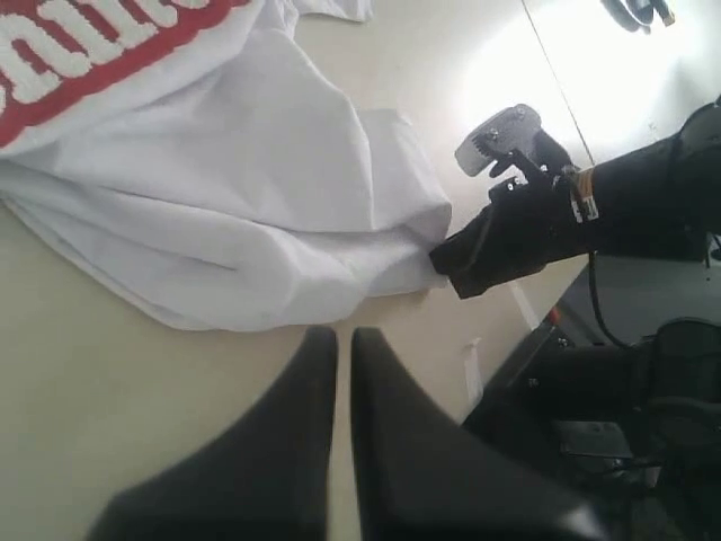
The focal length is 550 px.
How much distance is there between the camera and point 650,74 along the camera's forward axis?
3.577 ft

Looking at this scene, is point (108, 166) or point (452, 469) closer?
point (452, 469)

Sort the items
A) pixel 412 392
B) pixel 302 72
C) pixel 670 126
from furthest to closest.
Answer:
1. pixel 670 126
2. pixel 302 72
3. pixel 412 392

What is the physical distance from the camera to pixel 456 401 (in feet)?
1.64

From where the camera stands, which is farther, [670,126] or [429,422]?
[670,126]

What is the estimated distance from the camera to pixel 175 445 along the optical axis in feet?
1.06

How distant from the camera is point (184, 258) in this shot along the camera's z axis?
0.33m

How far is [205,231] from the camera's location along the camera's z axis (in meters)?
0.33

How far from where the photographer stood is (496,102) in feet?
2.20

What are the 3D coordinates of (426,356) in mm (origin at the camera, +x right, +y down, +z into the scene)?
(60, 97, 485)

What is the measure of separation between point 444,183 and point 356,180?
20.6cm

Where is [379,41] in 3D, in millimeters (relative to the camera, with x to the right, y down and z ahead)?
(21, -201, 549)

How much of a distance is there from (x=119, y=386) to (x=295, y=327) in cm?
12.4

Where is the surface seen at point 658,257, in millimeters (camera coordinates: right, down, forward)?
(709, 28, 1322)

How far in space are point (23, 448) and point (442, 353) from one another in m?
0.33

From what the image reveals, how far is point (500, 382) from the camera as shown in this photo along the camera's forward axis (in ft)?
1.74

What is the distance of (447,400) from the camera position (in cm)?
49.1

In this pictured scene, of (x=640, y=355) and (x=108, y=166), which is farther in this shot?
(x=640, y=355)

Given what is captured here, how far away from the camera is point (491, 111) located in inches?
25.95

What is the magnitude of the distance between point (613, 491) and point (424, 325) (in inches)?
10.33

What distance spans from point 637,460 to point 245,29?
1.601 feet

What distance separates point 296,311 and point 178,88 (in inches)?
6.28

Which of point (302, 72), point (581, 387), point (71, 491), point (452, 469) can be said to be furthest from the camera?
point (581, 387)
